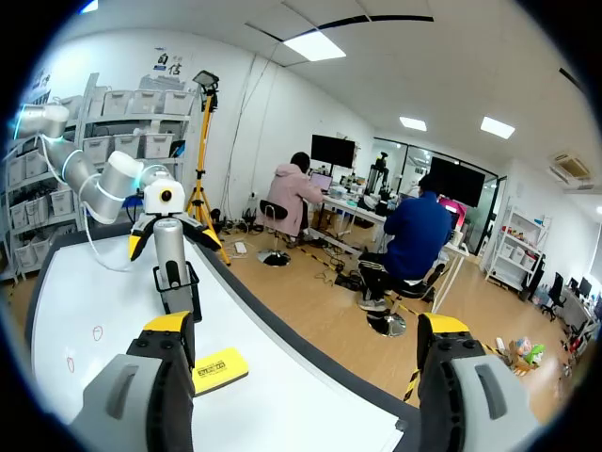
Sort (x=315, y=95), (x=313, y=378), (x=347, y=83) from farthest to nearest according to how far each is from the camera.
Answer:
(x=315, y=95)
(x=347, y=83)
(x=313, y=378)

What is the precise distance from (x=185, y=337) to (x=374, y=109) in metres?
4.87

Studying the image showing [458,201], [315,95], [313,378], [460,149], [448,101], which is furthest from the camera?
[460,149]

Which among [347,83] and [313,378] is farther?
[347,83]

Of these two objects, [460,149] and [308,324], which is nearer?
[308,324]

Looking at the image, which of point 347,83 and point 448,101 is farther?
point 347,83

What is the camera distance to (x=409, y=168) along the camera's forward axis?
4975mm

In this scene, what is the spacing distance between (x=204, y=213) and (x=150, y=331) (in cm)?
202.6

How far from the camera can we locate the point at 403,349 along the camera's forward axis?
3.859 feet

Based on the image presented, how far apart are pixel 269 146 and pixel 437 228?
8.670 ft

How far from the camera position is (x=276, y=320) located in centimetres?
37.5

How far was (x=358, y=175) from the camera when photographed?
5.36 m

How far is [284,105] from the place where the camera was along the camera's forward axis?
277.9 centimetres

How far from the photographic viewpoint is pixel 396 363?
1049 mm

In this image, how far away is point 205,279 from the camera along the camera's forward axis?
1.443 feet

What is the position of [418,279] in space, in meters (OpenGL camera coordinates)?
(0.823, -0.355, -1.260)

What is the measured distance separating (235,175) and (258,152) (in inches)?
20.06

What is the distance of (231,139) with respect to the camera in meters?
2.37

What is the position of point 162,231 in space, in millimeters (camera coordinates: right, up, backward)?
(-209, -1, -234)

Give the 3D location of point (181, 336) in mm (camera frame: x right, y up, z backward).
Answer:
(-54, -46, -65)

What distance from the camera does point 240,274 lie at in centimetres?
177.7

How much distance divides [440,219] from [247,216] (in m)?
2.61

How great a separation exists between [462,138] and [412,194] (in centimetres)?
326.7
